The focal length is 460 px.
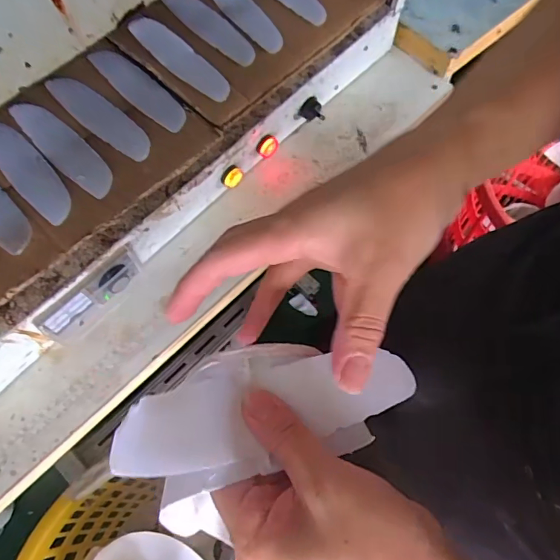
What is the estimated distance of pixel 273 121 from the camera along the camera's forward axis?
57.9cm

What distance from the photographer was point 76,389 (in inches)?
20.32

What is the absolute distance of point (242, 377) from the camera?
9.43 inches

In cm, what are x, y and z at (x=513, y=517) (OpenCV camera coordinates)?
(13.3, 13.5, 25.9)

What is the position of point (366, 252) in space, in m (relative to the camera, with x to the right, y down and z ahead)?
(0.038, -0.012, 0.199)

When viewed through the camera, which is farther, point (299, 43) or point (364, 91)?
point (364, 91)

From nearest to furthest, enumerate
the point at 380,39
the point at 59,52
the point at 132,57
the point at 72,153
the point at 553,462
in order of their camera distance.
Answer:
the point at 553,462, the point at 59,52, the point at 72,153, the point at 132,57, the point at 380,39

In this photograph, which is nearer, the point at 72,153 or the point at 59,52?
the point at 59,52

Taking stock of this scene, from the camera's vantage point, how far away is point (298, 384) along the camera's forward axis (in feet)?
0.795

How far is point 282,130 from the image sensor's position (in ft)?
1.998

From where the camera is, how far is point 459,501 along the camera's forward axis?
30.5 cm

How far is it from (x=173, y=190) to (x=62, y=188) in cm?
12.0

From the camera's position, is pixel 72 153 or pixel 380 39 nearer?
pixel 72 153

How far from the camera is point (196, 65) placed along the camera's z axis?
1.889 ft

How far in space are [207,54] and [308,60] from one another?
0.426 feet

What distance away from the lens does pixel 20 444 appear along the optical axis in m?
0.494

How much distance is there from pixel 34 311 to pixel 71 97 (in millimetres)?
265

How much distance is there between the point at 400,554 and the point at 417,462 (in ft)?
0.542

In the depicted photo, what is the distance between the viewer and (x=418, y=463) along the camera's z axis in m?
0.334

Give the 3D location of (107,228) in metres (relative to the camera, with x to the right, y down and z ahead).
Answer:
(-0.186, -0.055, 0.493)

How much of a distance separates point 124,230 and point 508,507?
424 mm

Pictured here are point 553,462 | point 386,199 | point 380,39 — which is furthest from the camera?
point 380,39

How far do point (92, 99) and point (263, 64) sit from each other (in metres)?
0.216
